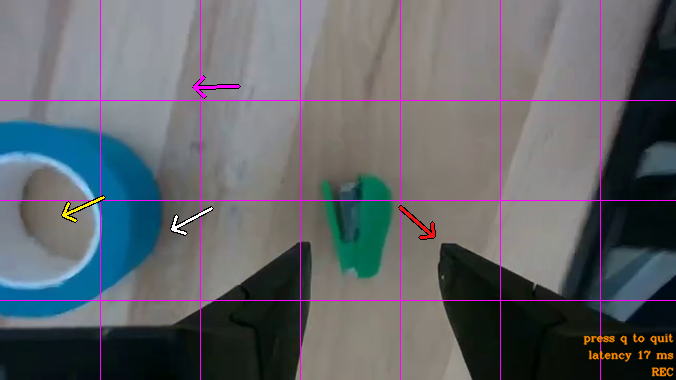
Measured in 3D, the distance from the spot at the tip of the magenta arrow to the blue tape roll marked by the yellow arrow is 7.0cm.
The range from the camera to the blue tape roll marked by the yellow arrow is 13.0cm.
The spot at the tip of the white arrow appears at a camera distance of 13.5cm.
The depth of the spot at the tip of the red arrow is 14.9cm.
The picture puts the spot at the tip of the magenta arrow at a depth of 13.0cm.
